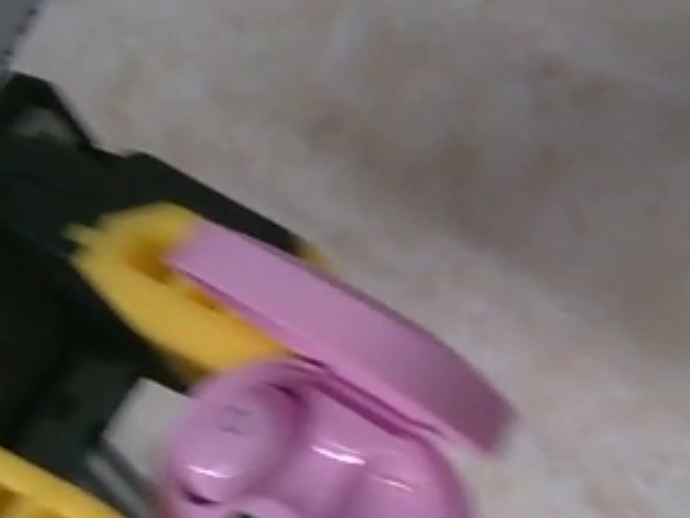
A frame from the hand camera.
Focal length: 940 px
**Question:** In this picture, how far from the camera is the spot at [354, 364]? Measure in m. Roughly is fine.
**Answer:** 0.12 metres

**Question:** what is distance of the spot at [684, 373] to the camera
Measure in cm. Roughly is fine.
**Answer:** 33 centimetres

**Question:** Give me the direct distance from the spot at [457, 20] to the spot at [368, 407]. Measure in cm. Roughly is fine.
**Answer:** 32 centimetres

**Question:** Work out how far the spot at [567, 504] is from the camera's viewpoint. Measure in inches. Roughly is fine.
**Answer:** 13 inches

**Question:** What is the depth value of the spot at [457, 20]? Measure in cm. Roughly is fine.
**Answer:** 45 centimetres

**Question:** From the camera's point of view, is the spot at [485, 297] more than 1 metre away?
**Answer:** no

